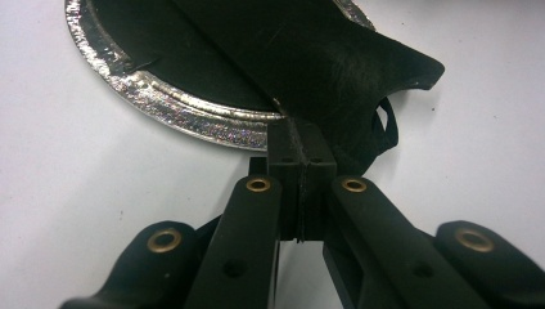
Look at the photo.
hey which is further back, the point at (540, 174) or the point at (16, 277)

the point at (540, 174)

Give me the range from the camera to the point at (58, 183).

10.4cm

For the log: distance between the point at (58, 183) and the point at (221, 258)?

8.8cm

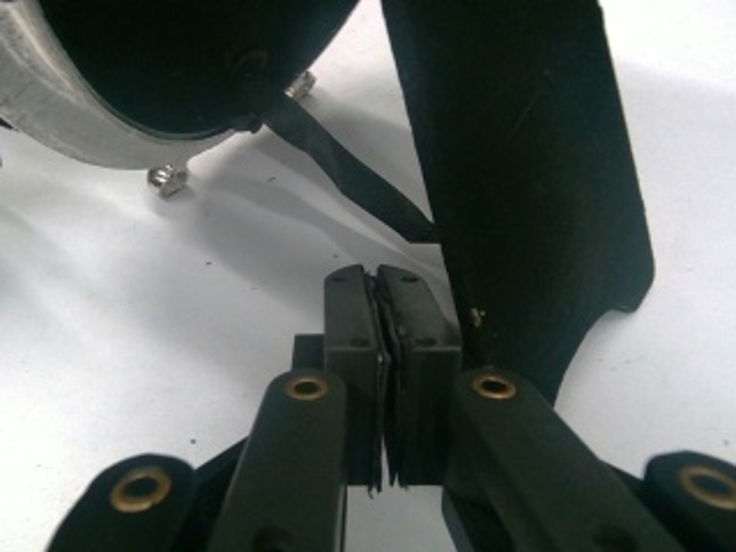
hey which is further back, the point at (426, 325) or the point at (249, 297)

the point at (249, 297)

Give me the range from the camera to the point at (8, 410).

11.1cm

For the log: distance between the point at (14, 286) and the point at (123, 348)?

4.0cm

